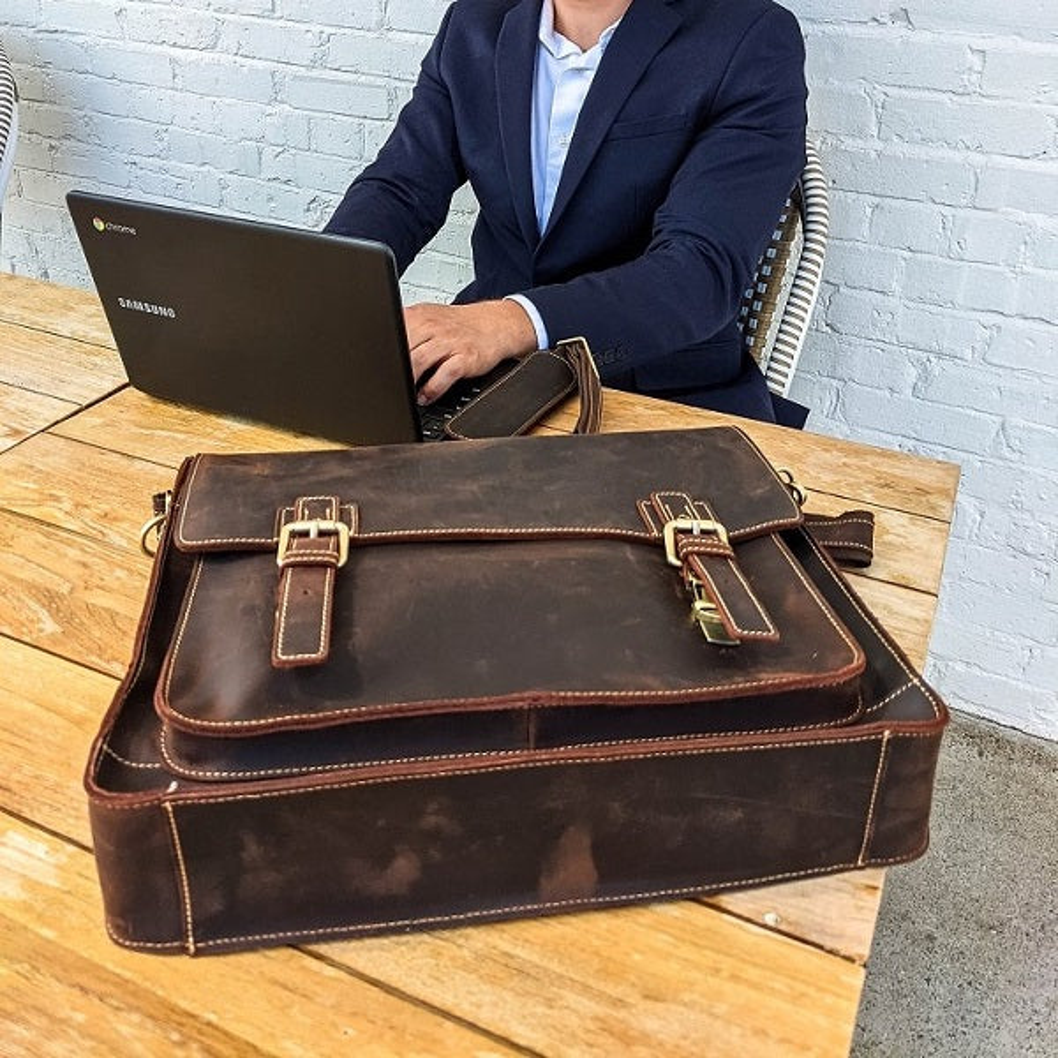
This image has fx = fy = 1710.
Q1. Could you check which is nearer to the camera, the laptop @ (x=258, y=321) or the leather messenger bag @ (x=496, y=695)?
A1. leather messenger bag

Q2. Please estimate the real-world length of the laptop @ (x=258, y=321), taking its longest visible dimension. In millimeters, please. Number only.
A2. 262

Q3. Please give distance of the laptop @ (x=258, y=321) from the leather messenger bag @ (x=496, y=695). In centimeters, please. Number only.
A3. 38.8

